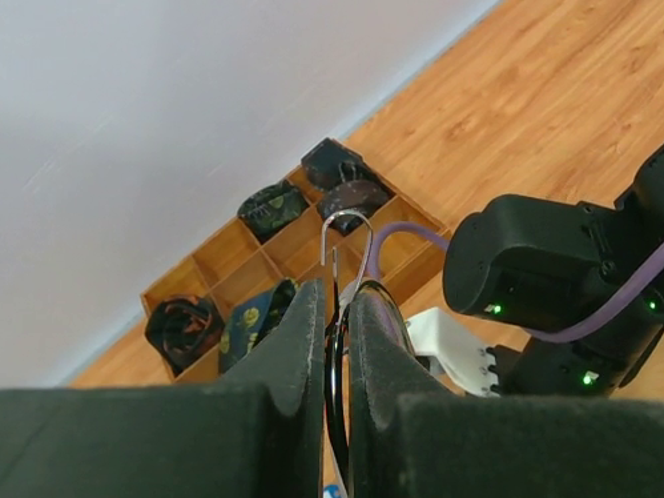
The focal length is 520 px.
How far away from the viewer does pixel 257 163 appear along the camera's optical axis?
0.772m

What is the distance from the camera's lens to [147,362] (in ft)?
2.307

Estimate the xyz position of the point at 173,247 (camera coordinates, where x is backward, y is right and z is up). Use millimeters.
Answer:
(-766, -232, 3)

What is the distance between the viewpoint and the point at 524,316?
0.265 metres

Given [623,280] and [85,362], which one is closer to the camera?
[623,280]

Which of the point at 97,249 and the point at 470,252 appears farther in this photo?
the point at 97,249

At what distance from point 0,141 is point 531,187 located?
0.608 metres

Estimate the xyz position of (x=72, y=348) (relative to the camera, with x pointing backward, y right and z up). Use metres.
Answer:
(-0.757, -0.375, -0.143)

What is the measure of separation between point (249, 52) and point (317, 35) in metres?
0.105

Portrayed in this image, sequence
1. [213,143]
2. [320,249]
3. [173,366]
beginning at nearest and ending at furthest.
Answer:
[173,366], [320,249], [213,143]

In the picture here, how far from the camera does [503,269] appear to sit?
0.810 feet

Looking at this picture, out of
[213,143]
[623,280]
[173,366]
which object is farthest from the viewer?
[213,143]

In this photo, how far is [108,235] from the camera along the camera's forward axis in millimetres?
705

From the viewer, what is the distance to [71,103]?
60.5 cm

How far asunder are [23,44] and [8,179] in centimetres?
15.5

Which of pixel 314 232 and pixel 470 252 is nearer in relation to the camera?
pixel 470 252

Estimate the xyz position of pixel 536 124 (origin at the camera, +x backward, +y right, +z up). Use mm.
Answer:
(-646, 259, 157)

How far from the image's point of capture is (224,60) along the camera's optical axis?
67.4 cm

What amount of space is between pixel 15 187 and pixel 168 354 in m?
0.271

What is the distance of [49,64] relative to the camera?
0.574 metres

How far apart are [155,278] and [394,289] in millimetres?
391

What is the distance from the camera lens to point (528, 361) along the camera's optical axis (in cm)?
32.2

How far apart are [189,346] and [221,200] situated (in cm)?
25.1
